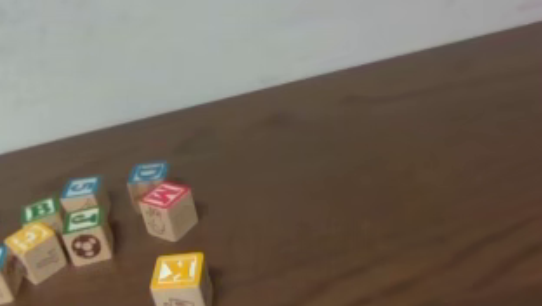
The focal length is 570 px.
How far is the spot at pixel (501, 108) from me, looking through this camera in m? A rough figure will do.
0.51 m
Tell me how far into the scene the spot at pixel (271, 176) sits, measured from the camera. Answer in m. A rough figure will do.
0.47 m
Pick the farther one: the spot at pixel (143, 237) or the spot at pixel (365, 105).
the spot at pixel (365, 105)
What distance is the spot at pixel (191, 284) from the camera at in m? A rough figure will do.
0.32 m
